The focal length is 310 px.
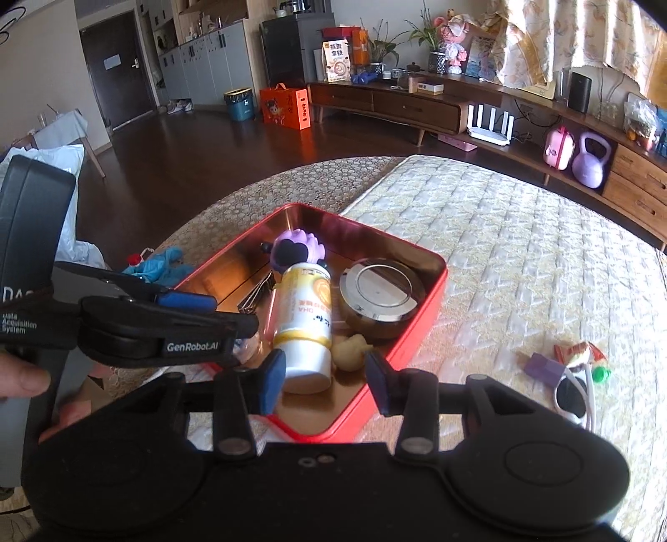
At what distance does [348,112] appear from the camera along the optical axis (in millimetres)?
2160

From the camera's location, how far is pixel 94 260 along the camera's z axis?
0.74 m

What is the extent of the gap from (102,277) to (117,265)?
1393 mm

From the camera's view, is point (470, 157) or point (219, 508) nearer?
point (219, 508)

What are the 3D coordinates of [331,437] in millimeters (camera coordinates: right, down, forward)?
(2, 89, 165)

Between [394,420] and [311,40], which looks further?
[311,40]

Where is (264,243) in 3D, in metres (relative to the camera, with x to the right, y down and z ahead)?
(-0.062, -0.041, 0.300)

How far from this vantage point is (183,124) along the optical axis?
2.89m

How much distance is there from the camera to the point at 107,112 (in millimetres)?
3356

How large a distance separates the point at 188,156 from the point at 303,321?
2357 millimetres

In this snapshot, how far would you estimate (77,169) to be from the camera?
644 mm

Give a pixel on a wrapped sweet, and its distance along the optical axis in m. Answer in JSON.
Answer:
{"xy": [580, 352], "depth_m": 0.209}

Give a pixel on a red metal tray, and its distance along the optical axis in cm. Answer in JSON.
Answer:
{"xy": [434, 292], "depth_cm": 22.3}

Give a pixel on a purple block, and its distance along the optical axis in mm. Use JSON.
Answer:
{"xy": [542, 367], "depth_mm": 215}

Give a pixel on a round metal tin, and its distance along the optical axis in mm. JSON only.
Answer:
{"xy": [377, 290], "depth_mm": 261}

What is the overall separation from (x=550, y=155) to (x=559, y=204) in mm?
1126

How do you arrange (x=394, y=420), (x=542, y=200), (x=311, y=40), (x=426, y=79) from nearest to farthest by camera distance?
1. (x=394, y=420)
2. (x=542, y=200)
3. (x=426, y=79)
4. (x=311, y=40)

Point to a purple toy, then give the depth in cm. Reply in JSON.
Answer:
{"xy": [298, 250], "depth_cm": 28.2}

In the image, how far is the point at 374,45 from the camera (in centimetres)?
167.1

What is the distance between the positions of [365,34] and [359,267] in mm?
2217

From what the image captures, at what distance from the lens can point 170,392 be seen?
0.246ft

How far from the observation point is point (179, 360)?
0.13 m

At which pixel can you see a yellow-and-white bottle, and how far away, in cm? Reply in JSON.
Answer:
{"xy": [304, 317], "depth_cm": 22.9}
